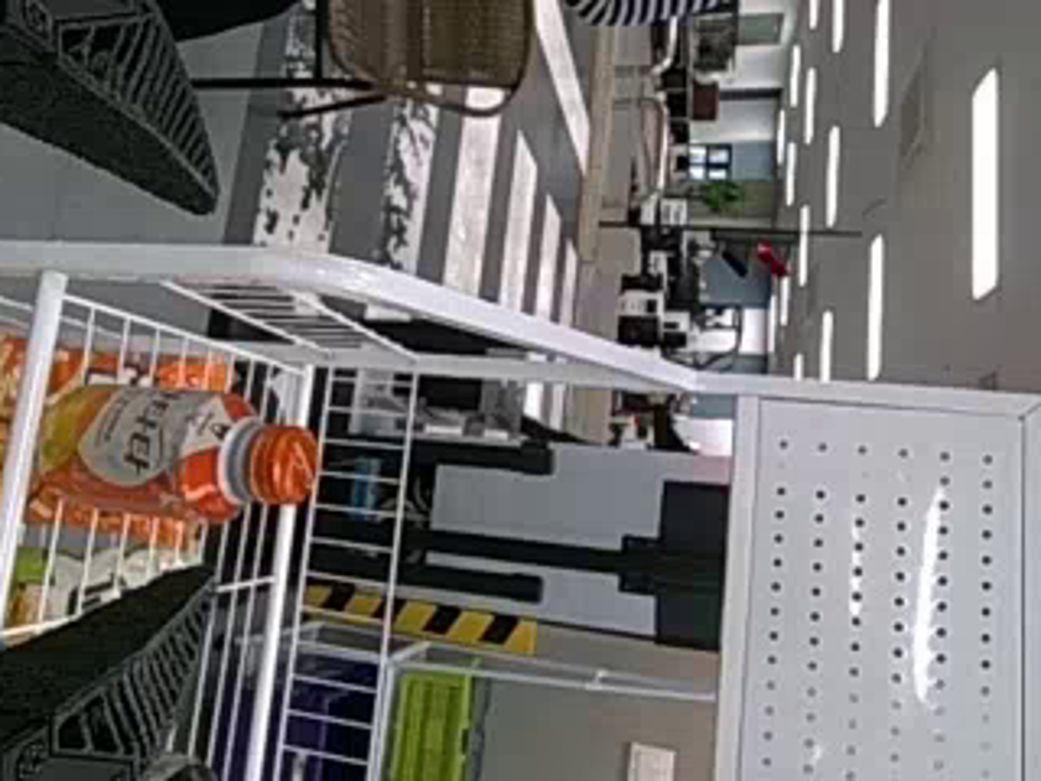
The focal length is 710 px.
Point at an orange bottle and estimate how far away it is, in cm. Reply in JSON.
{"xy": [151, 450], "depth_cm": 32.2}
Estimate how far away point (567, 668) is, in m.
2.039
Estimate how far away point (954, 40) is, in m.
4.454
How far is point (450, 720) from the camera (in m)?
1.824
